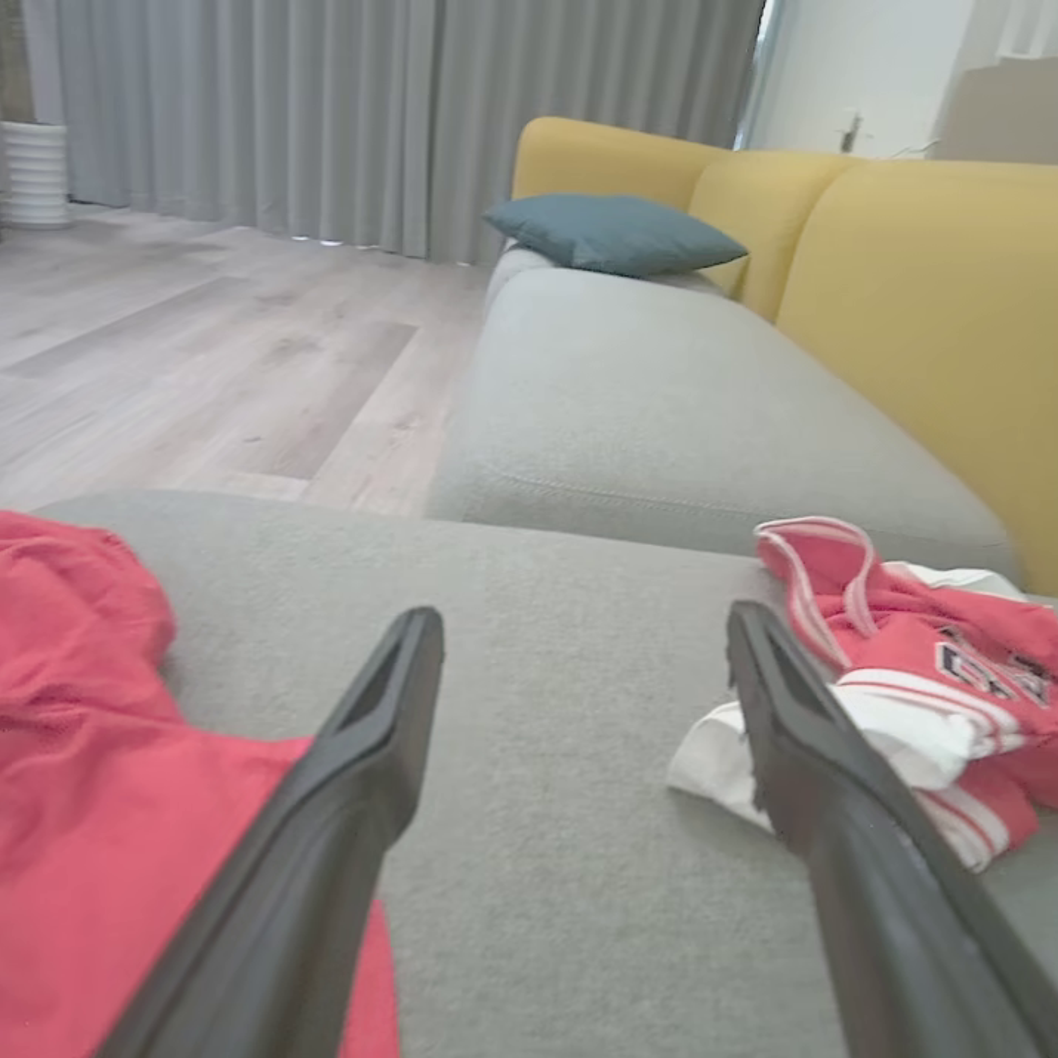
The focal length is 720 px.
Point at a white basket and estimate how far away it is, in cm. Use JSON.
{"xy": [37, 142], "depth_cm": 251.5}
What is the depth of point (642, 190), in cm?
257.9
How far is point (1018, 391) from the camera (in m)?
0.77
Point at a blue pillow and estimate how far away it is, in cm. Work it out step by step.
Location: (610, 234)
Edges: (503, 232), (731, 239)
Span in the image = sqrt((731 - 503)**2 + (239 - 232)**2) = 228 px
True span ~ 54.3 cm
Depth = focal length * true span / span in the image = 720 * 54.3 / 228 = 171.5 cm
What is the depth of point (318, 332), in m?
2.06
